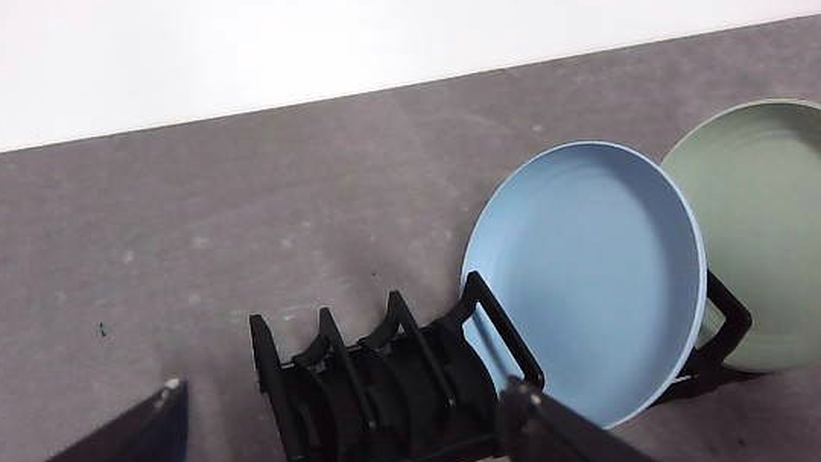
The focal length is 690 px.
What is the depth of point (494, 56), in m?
0.89
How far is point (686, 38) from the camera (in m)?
0.95
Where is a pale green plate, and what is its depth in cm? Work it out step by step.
Location: (745, 169)
Endpoints: (741, 105), (741, 368)
Size in pixels = 368 − 105 = 263 px
Actual size ≈ 20.1 cm
Distance = focal length × actual size ÷ size in pixels = 690 × 20.1 ÷ 263 = 52.7 cm
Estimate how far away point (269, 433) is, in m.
0.51
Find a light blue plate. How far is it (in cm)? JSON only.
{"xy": [586, 245], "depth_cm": 50.0}
